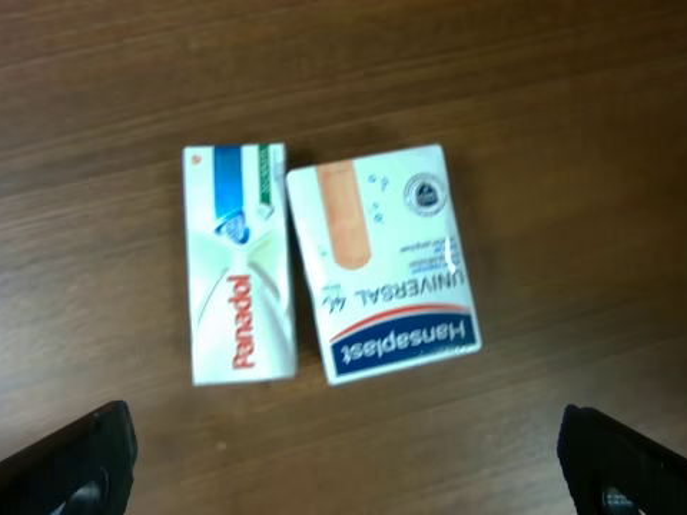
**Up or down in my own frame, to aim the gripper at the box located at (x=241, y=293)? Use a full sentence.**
For pointing at the box located at (x=241, y=293), the required vertical shift in the end effector's frame is down.

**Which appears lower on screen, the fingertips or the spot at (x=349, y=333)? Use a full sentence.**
In the photo, the fingertips appear lower than the spot at (x=349, y=333).

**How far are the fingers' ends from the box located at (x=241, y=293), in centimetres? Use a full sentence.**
From the end effector fingertips to the box located at (x=241, y=293) it is 15.0 centimetres.

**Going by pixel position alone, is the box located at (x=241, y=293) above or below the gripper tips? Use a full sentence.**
In the 2D image, the box located at (x=241, y=293) is above the gripper tips.

